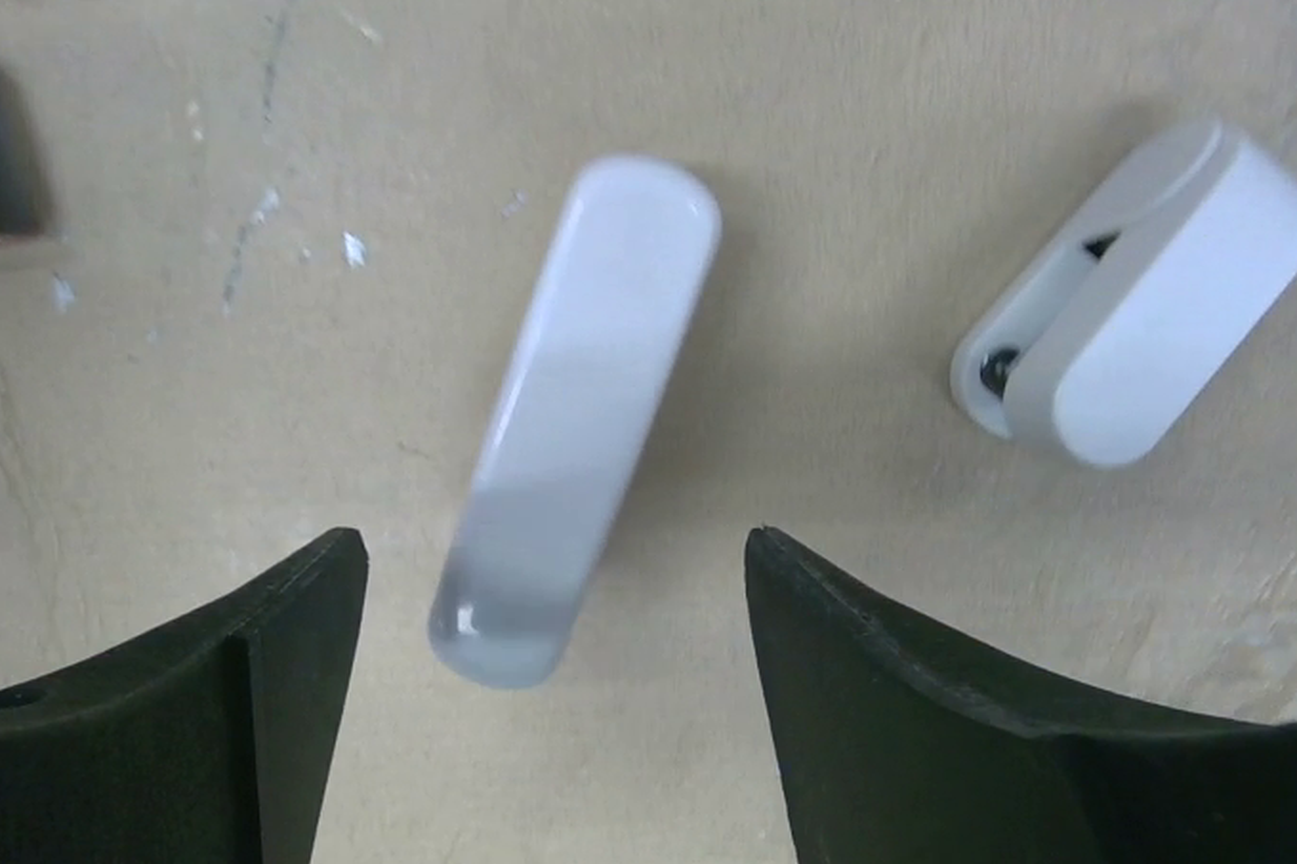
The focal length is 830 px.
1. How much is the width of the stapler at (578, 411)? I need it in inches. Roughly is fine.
1
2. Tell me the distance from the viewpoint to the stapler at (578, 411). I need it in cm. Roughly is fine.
15
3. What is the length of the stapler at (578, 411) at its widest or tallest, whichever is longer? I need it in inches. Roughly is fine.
4
